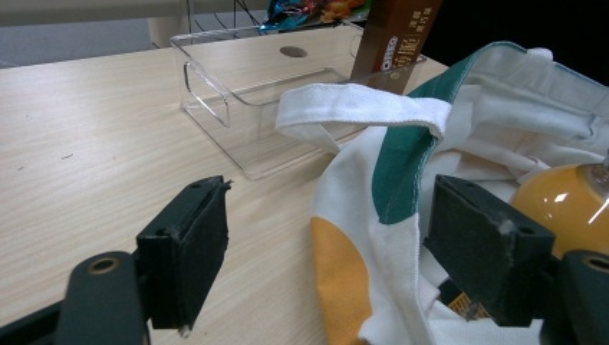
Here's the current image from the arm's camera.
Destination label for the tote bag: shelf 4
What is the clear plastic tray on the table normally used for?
Holding or organizing items

What's the camera depth reading for pixel (552, 266)?
From the lens, pixel (552, 266) is about 69 millimeters away.

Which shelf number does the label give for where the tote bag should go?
Shelf 4

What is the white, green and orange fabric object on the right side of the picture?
A cloth tote bag

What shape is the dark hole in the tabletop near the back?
It is round, looking like an oval from this angle.

